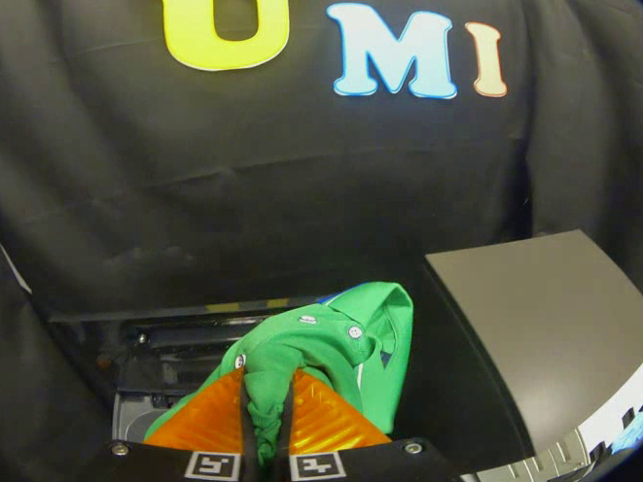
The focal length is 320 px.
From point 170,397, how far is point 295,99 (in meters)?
0.75

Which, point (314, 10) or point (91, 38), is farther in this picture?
point (314, 10)

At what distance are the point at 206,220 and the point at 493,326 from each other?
69.0cm

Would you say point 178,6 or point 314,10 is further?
point 314,10

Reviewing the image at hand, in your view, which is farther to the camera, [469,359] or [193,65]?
[193,65]

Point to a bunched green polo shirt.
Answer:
(339, 341)

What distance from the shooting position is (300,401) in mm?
103

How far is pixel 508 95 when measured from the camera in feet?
2.72

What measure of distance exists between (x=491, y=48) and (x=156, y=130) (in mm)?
1029

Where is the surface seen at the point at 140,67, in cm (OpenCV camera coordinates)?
(-36.9, -43.2, 50.2)

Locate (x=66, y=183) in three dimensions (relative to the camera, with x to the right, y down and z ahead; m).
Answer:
(-0.550, -0.147, 0.522)

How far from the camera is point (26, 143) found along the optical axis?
0.41 metres

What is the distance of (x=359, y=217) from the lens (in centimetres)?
91.2

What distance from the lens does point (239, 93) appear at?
64.3cm

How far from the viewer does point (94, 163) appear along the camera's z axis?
55.1 cm

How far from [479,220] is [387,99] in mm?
615

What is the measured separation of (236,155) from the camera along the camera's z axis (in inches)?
28.29

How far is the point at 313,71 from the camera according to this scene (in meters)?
0.67
